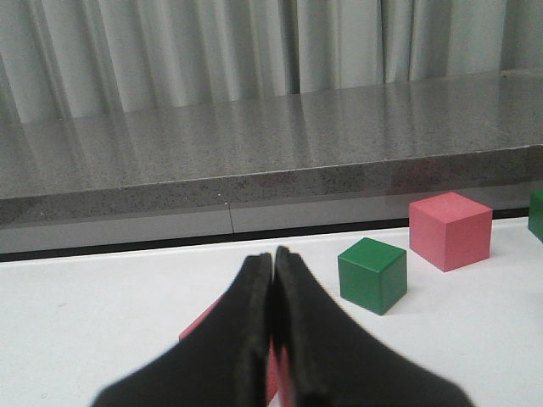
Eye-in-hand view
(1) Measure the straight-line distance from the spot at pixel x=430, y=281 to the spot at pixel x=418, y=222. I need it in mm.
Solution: 68 mm
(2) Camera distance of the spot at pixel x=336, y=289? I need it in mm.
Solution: 441 mm
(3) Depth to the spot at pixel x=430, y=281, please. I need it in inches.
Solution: 17.2 in
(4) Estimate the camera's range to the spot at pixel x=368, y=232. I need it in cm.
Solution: 54.8 cm
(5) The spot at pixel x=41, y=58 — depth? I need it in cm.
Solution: 113.1 cm
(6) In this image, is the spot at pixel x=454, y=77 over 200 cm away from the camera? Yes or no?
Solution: No
